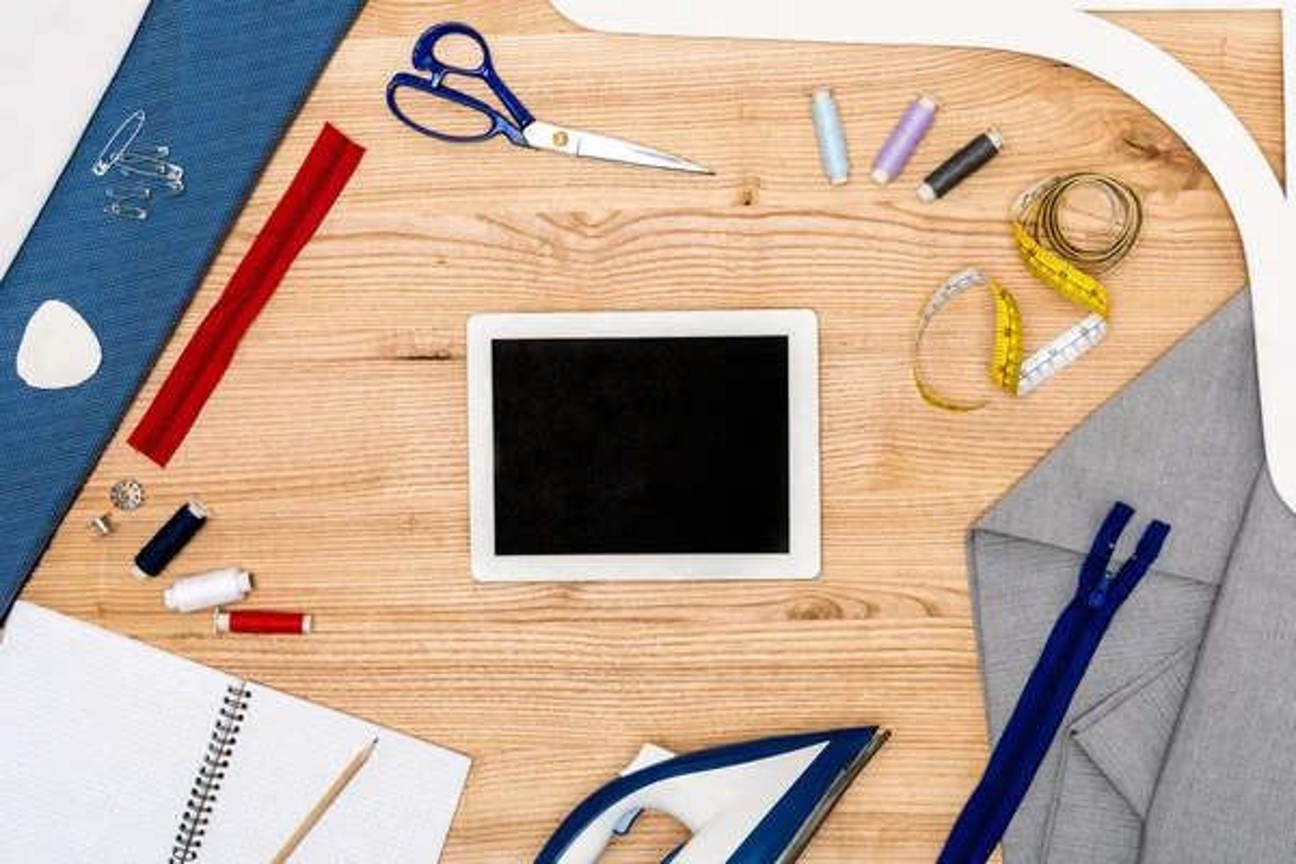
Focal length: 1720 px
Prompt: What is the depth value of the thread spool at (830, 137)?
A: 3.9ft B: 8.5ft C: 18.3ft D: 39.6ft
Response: A

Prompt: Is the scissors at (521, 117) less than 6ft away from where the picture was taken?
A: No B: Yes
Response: B

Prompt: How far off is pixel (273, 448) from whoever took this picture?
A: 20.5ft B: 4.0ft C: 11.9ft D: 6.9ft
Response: B

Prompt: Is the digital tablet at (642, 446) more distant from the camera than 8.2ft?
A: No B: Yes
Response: A

